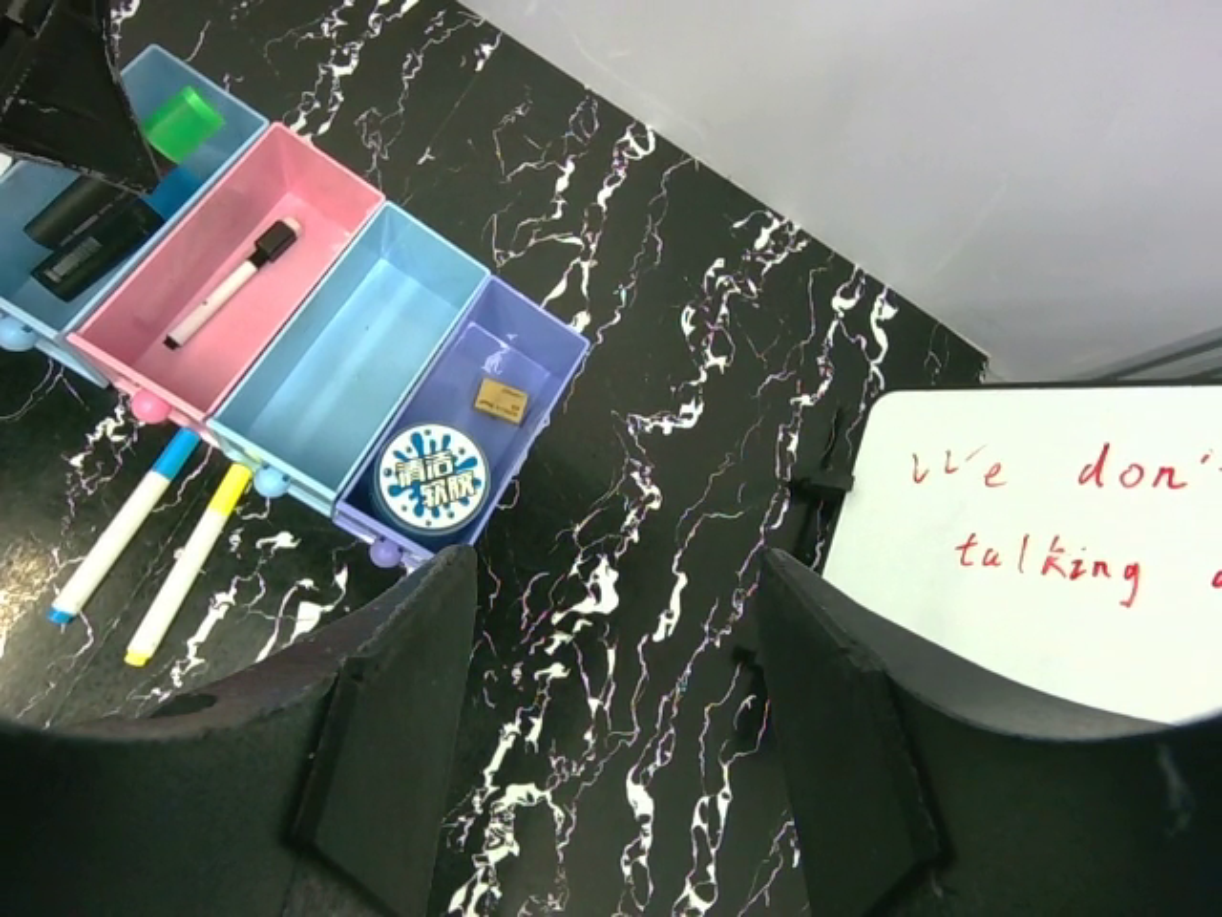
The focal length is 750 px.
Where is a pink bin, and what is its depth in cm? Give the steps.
Position in the image: (281, 180)
Opposite edges: (132, 399), (312, 147)
Apparent size = √((312 - 132)² + (399 - 147)²) = 310 px
Physical size ≈ 17.6 cm
Depth = focal length · physical size / apparent size = 750 · 17.6 / 310 = 42.6 cm
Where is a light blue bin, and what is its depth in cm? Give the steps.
Position in the image: (337, 373)
Opposite edges: (258, 486), (432, 232)
Apparent size = √((432 - 258)² + (486 - 232)²) = 308 px
Physical size ≈ 17.9 cm
Depth = focal length · physical size / apparent size = 750 · 17.9 / 308 = 43.6 cm
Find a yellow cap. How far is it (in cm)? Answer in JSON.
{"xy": [239, 476], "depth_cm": 44.5}
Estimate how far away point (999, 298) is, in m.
0.624
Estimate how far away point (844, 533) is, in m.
0.558
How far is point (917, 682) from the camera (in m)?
0.080
